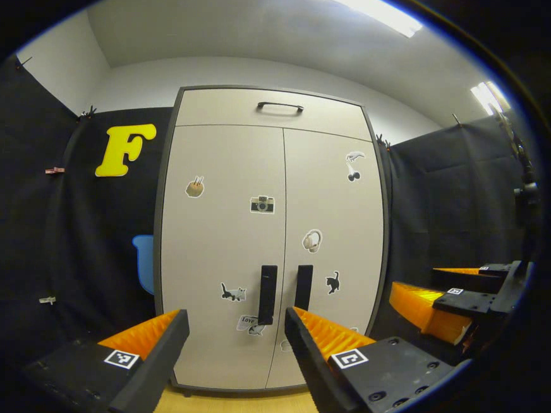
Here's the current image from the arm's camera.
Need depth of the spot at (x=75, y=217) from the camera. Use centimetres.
55.9
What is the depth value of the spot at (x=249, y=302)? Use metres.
0.371
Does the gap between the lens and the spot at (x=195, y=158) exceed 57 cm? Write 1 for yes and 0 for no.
0
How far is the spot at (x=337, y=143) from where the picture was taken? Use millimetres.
476
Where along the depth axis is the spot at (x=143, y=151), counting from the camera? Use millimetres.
752
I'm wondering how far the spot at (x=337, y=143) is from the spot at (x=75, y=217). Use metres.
1.054
